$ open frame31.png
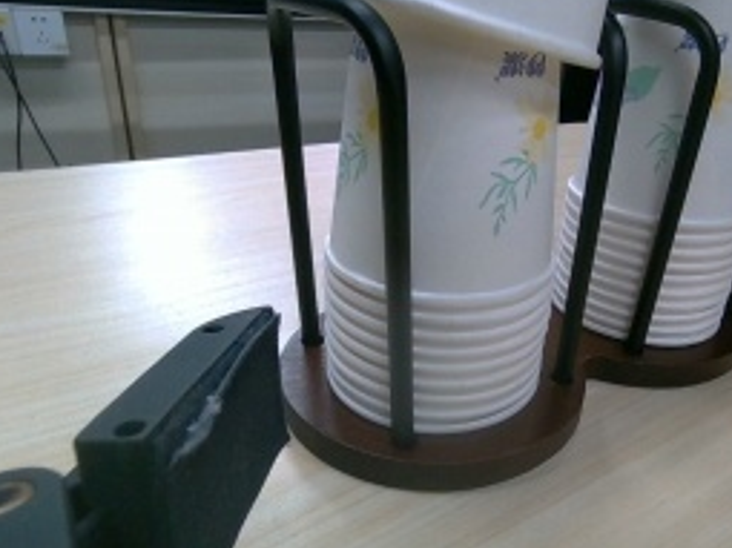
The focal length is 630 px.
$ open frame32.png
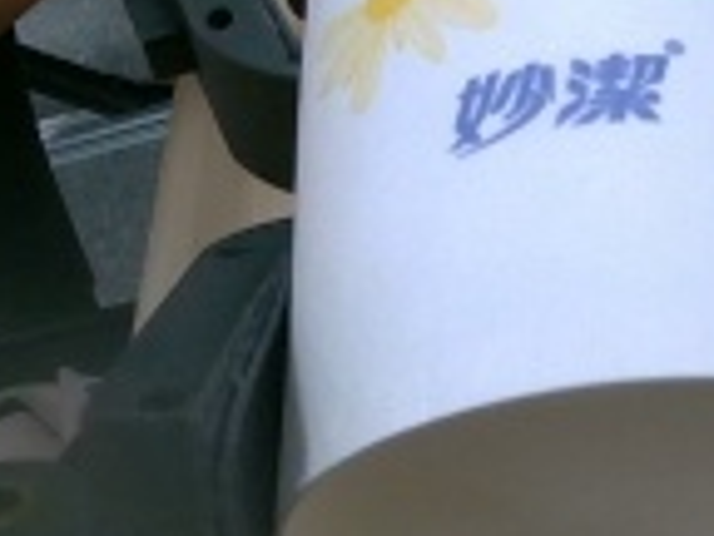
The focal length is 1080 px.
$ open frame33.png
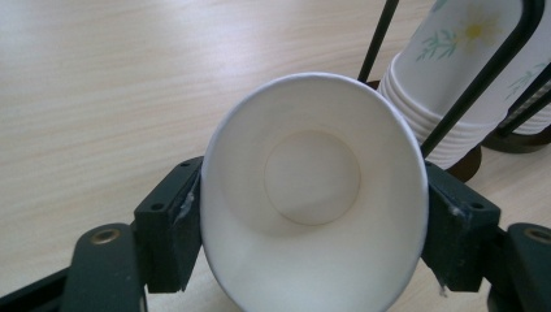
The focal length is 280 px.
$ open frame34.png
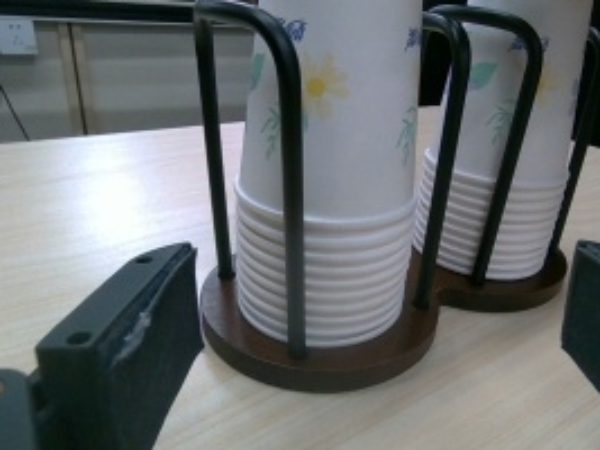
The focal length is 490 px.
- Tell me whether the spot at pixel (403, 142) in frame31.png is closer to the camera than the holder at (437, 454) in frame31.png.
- Yes
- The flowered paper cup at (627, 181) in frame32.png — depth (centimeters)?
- 6.6 centimetres
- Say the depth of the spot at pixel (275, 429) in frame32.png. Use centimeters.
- 8.1 centimetres
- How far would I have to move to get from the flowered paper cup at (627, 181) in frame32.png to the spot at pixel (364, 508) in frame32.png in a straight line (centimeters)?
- 2.9 centimetres
